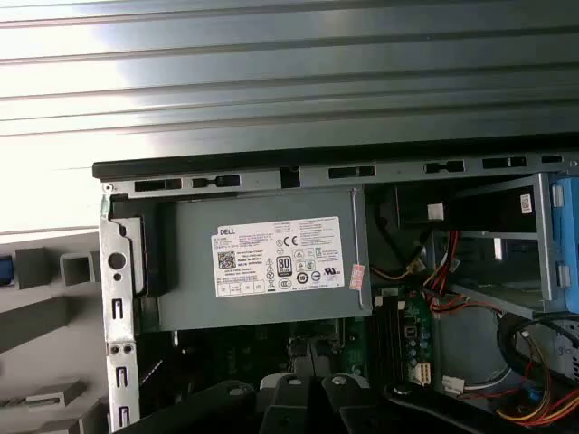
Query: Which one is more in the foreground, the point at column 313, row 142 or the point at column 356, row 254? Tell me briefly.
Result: Pretty sure it's the point at column 356, row 254.
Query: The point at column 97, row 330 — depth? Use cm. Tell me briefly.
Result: Around 36.1cm.
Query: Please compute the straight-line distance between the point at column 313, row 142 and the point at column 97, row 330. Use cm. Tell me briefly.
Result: About 29.3cm, straight-line.
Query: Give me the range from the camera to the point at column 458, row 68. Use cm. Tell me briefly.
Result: Maybe 37.7cm.
